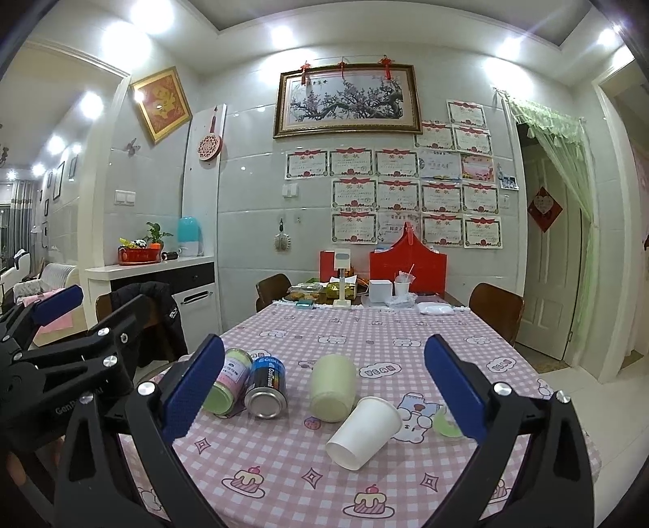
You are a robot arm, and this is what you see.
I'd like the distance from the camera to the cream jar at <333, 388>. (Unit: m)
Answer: 0.333 m
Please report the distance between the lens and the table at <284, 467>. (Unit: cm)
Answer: 23.6 cm
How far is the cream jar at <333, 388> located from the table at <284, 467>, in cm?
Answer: 13.8 cm
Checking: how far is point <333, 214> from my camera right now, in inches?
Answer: 59.3 in
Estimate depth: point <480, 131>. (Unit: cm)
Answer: 124.4 cm
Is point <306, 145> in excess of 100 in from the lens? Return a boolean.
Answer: False
